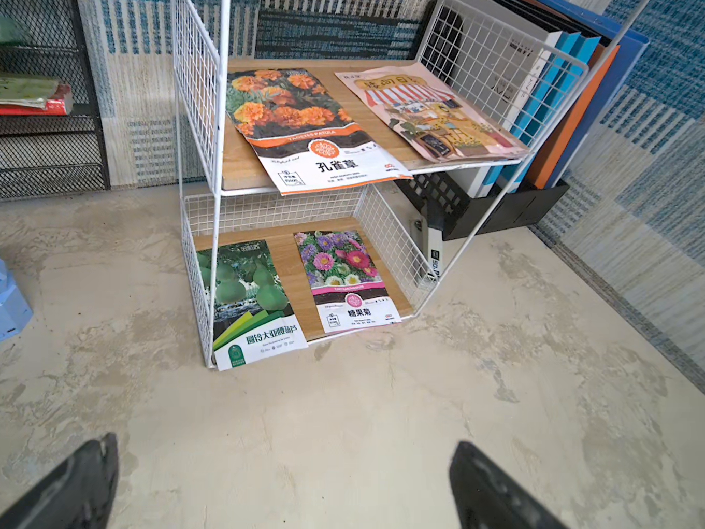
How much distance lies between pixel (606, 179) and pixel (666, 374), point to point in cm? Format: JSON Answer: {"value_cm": 31.7}
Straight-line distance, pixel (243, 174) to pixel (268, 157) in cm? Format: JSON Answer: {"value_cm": 2.3}
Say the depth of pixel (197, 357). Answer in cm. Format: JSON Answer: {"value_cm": 38.6}
